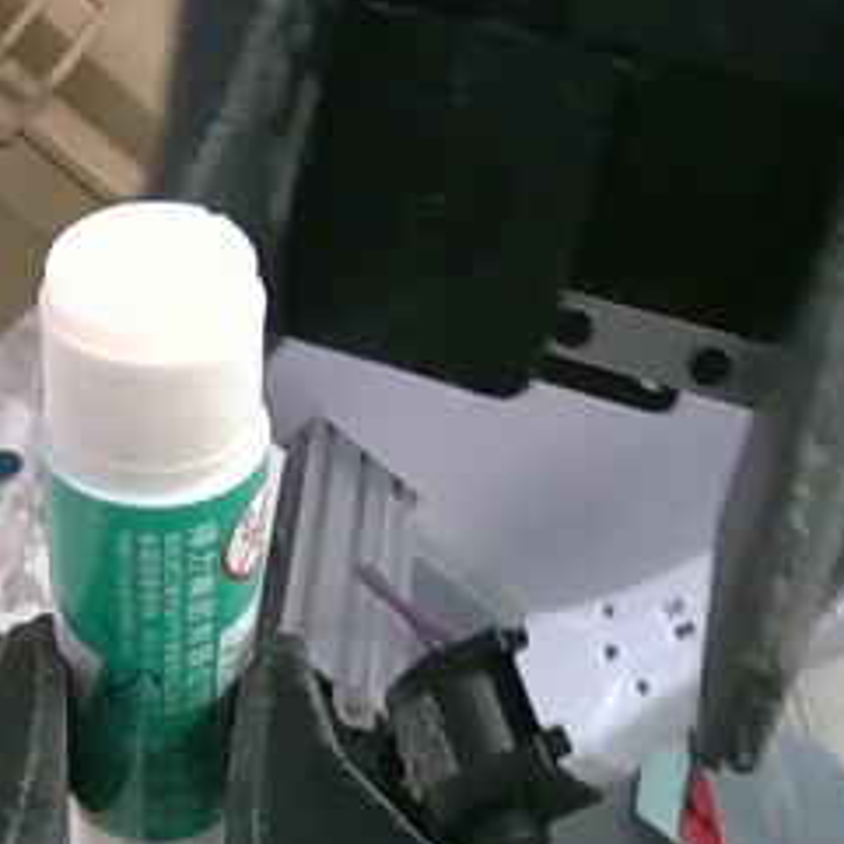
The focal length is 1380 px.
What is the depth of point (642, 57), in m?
0.18
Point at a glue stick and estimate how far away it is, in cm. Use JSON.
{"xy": [155, 306], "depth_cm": 10.2}
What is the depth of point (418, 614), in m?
0.80
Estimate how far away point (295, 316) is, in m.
0.20
